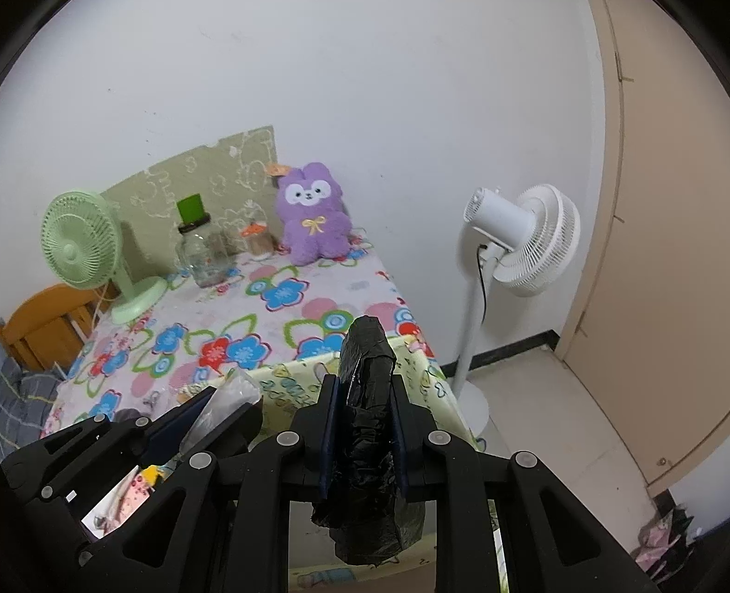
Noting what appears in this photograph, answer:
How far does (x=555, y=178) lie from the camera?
70.5 cm

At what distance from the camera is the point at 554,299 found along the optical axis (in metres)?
1.009

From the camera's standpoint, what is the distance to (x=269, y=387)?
0.204m

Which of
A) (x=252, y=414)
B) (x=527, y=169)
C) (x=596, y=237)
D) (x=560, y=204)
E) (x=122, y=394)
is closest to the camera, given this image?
(x=252, y=414)

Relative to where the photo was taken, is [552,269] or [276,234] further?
[276,234]

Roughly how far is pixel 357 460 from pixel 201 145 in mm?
665

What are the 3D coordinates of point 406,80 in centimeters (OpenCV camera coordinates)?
(9.5, -49.3, 50.8)

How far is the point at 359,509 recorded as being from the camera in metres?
0.084

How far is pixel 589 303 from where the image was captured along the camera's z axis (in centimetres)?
89.1

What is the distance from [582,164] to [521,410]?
96.0 centimetres

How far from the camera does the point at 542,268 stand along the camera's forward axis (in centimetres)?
50.5

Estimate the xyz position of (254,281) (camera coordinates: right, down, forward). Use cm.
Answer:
(-21.2, -3.1, 51.8)

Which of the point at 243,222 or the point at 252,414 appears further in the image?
the point at 243,222

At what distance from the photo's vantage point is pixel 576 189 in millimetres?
737

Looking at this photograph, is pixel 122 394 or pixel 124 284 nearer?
pixel 122 394

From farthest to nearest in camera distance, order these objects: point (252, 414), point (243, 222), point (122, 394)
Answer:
point (243, 222) → point (122, 394) → point (252, 414)

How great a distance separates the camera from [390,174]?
24.86 inches

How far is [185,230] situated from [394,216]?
481 mm

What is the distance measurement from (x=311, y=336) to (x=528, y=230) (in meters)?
0.517

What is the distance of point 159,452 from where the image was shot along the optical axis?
8.3cm

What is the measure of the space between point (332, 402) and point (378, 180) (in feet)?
2.041

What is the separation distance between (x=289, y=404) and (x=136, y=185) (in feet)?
2.160

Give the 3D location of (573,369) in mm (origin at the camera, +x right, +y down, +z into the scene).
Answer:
(963, 319, 1022)
